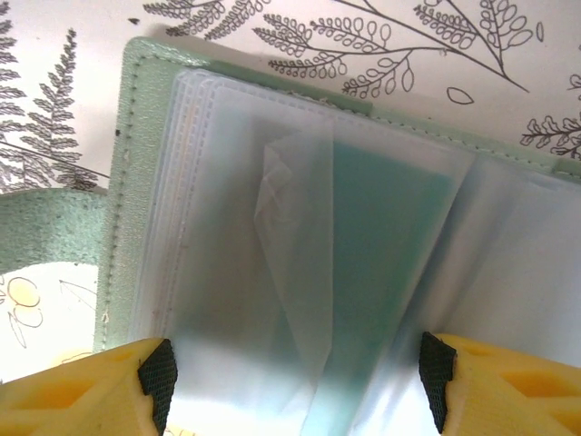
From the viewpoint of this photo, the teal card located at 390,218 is 0.084 m away.
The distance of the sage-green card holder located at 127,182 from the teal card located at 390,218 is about 0.069 m.
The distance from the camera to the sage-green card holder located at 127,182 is 0.094 m.
